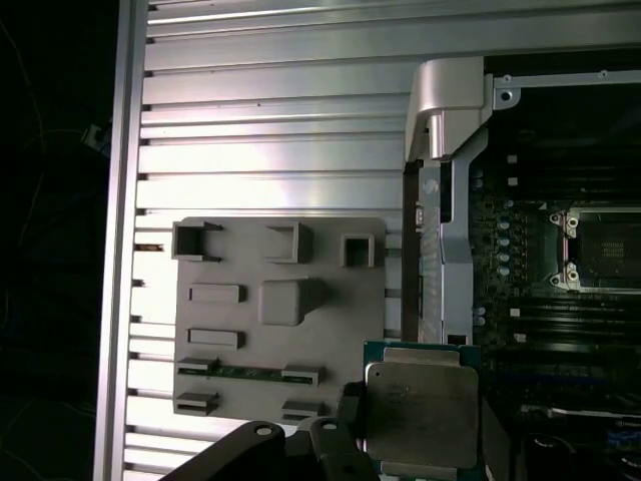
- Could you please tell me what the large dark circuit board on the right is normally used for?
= It is a computer motherboard, normally used to connect a computer's main parts so they can work together.
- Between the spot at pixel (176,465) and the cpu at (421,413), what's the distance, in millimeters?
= 368
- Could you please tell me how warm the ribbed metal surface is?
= Sorry, I can't tell its temperature from a photo.
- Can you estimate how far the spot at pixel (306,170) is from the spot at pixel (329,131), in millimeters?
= 46
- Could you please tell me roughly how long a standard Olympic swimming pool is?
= A standard Olympic swimming pool is 50 metres long.
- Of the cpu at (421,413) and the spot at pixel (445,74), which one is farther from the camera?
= spot at pixel (445,74)
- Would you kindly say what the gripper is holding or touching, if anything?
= The gripper appears to be holding a square computer processor with a metal lid.
